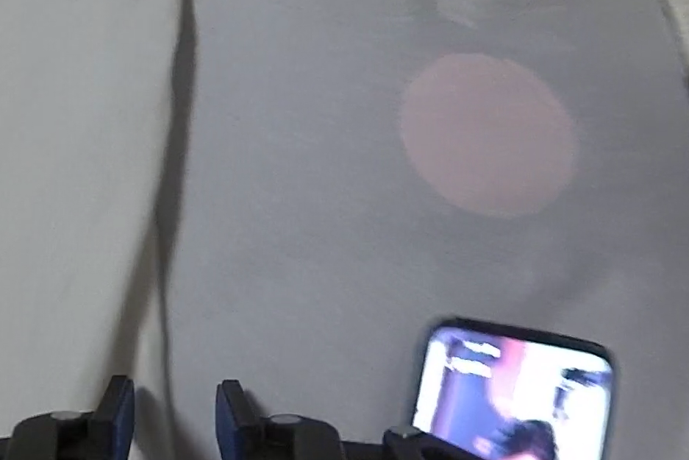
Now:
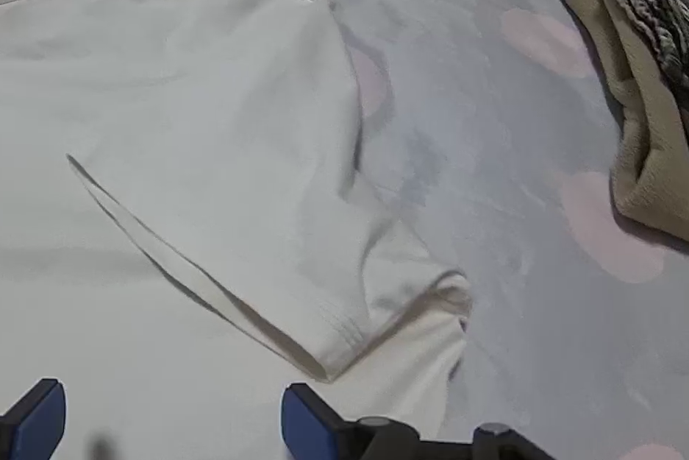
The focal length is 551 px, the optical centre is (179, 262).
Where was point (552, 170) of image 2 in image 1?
out of view
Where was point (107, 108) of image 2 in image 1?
out of view
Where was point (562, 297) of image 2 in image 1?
out of view
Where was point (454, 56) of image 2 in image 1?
out of view
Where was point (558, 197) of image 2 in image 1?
out of view
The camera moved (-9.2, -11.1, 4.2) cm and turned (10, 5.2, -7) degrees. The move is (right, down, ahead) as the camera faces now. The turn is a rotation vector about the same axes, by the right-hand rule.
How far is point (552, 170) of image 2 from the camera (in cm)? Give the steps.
Same point in image 1: out of view, so can't triangulate
Depth by eye ≈ 23.0 cm
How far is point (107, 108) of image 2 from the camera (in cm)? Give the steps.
Same point in image 1: out of view, so can't triangulate
Depth by eye ≈ 26.3 cm
